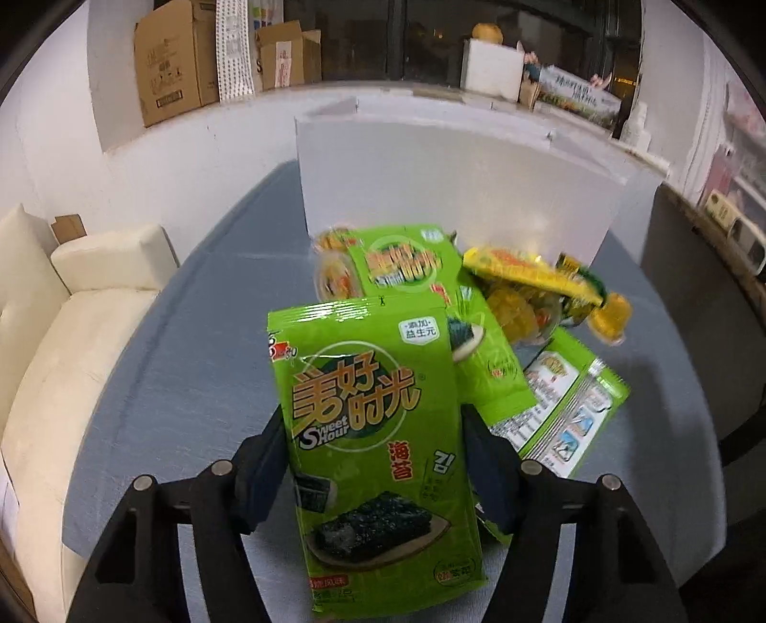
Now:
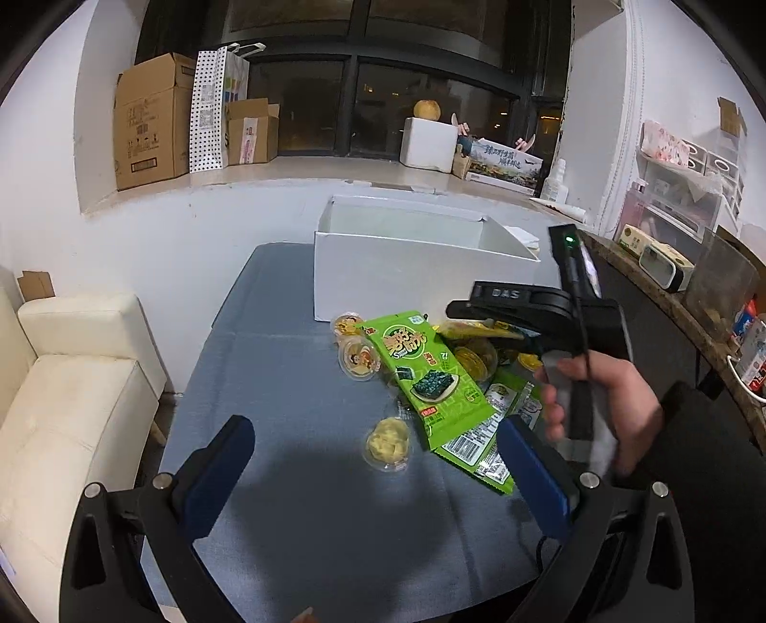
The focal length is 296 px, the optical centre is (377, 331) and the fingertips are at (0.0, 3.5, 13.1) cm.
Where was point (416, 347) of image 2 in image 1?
[422, 273]
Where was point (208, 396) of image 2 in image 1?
[158, 323]
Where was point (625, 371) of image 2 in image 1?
out of view
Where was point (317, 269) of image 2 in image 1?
[303, 169]
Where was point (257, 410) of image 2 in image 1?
[205, 340]
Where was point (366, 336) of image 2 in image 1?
[345, 250]
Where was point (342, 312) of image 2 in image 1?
[336, 223]
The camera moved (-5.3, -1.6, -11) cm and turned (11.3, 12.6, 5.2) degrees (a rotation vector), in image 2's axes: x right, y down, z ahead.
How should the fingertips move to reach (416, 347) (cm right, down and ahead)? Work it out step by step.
Match in image 1: (422, 273)
Lens distortion: small
With the camera's turn undone = (422, 273) rotated by (-11.3, -12.6, -5.2) degrees = (354, 332)
Parallax in x = 354 - 416 = -62 px
Pixels from centre = 354 - 377 = -23 px
Depth = (focal length · move right - pixels from centre · move ahead) / parallax = (296 · (-5.3) - (-23) · (-11)) / (-62) = (-1568.8 - 253) / (-62) = -1821.8 / (-62) = 29.4 cm
Right of the camera = (x - centre x) · depth / focal length = (416 - 377) · 29.4 / 296 = 3.9 cm
Down from the camera = (y - centre y) · depth / focal length = (347 - 331) · 29.4 / 296 = 1.6 cm
From the fingertips = (right, down, depth) - fingertips = (3.9, 1.6, 29.4) - (0.0, 3.5, 13.1) = (3.9, -1.9, 16.3) cm
Between the fingers? no
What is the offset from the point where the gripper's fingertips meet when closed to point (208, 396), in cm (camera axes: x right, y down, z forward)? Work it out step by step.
Match in image 1: (158, 323)
Lens distortion: too large to triangulate
Depth by eye ≈ 25.7 cm
Right of the camera ≈ -17.0 cm
Down from the camera ≈ 6.5 cm
From the fingertips = (right, down, depth) - fingertips = (-17.0, 6.5, 25.7) - (0.0, 3.5, 13.1) = (-17.0, 3.0, 12.6) cm
Between the fingers? no
